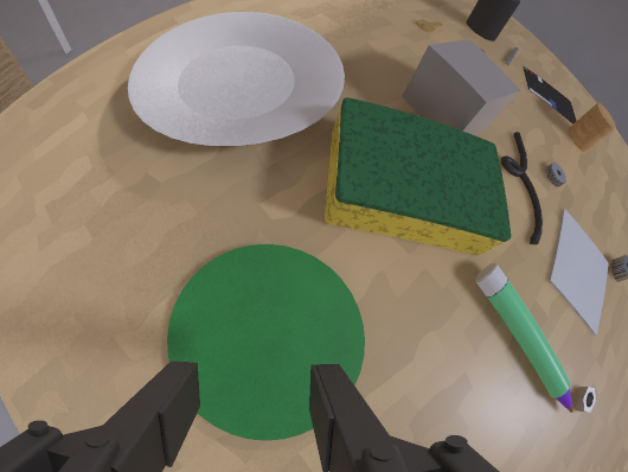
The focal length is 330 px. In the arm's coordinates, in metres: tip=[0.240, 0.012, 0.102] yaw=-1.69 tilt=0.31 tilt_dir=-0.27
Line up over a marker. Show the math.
Marker: at (525, 332)
Going straight down, the gripper lands at: (254, 377)
Error right in the image ~ 0.165 m
Error up in the image ~ 0.017 m
Image right, in the arm's axes = (cos(yaw), sin(yaw)) = (cos(-1.69), sin(-1.69)) = (-0.119, -0.993)
Image up, in the arm's axes = (-sin(yaw), cos(yaw)) = (0.993, -0.119)
Move = error right * image right + error up * image up = 0.165 * (-0.119, -0.993) + 0.017 * (0.993, -0.119) = (-0.003, -0.166) m
Goal = tip + move = (0.240, 0.012) + (-0.003, -0.166) = (0.237, -0.154) m
Length of the move = sqrt((-0.003)**2 + (-0.166)**2) = 0.166 m
Lined up to begin with (within 0.02 m)? 0.166 >= 0.02, so no
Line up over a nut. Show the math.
Nut: at (581, 399)
Going straight down, the gripper lands at: (254, 377)
Error right in the image ~ 0.243 m
Error up in the image ~ -0.039 m
Image right, in the arm's axes = (cos(yaw), sin(yaw)) = (cos(-1.69), sin(-1.69)) = (-0.119, -0.993)
Image up, in the arm's axes = (-sin(yaw), cos(yaw)) = (0.993, -0.119)
Move = error right * image right + error up * image up = 0.243 * (-0.119, -0.993) + (-0.039) * (0.993, -0.119) = (-0.068, -0.237) m
Goal = tip + move = (0.240, 0.012) + (-0.068, -0.237) = (0.172, -0.225) m
Length of the move = sqrt((-0.068)**2 + (-0.237)**2) = 0.247 m
Lined up to begin with (within 0.02 m)? 0.247 >= 0.02, so no
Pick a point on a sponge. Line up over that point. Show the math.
Sponge: at (415, 180)
Going straight down, the gripper lands at: (254, 377)
Error right in the image ~ 0.081 m
Error up in the image ~ 0.097 m
Image right, in the arm's axes = (cos(yaw), sin(yaw)) = (cos(-1.69), sin(-1.69)) = (-0.119, -0.993)
Image up, in the arm's axes = (-sin(yaw), cos(yaw)) = (0.993, -0.119)
Move = error right * image right + error up * image up = 0.081 * (-0.119, -0.993) + 0.097 * (0.993, -0.119) = (0.087, -0.092) m
Goal = tip + move = (0.240, 0.012) + (0.087, -0.092) = (0.327, -0.080) m
Length of the move = sqrt(0.087**2 + (-0.092)**2) = 0.127 m
Lined up to begin with (within 0.02 m)? 0.127 >= 0.02, so no
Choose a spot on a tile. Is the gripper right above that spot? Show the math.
Tile: at (578, 272)
Going straight down, the gripper lands at: (254, 377)
Error right in the image ~ 0.262 m
Error up in the image ~ 0.062 m
Image right, in the arm's axes = (cos(yaw), sin(yaw)) = (cos(-1.69), sin(-1.69)) = (-0.119, -0.993)
Image up, in the arm's axes = (-sin(yaw), cos(yaw)) = (0.993, -0.119)
Move = error right * image right + error up * image up = 0.262 * (-0.119, -0.993) + 0.062 * (0.993, -0.119) = (0.030, -0.268) m
Goal = tip + move = (0.240, 0.012) + (0.030, -0.268) = (0.270, -0.256) m
Length of the move = sqrt(0.030**2 + (-0.268)**2) = 0.270 m
Lined up (within 0.02 m)? 0.270 >= 0.02, so no
